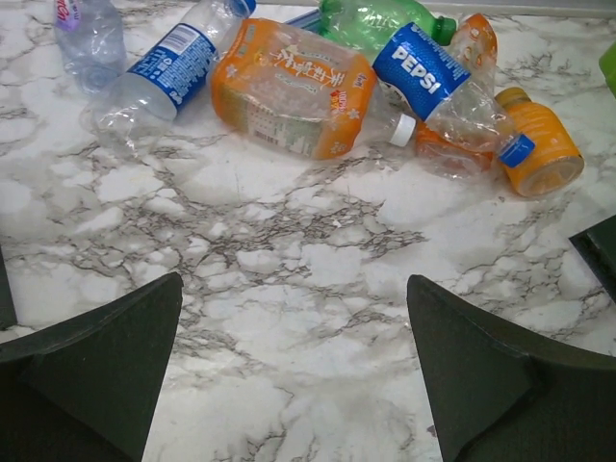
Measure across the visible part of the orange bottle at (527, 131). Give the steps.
Real size ≈ 12.3 cm
Endpoints: (506, 89), (556, 189)
Size in pixels = √((556 − 506)² + (189 − 89)²) = 112 px
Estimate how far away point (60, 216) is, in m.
0.335
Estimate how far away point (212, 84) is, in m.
0.339
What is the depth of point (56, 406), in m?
0.077
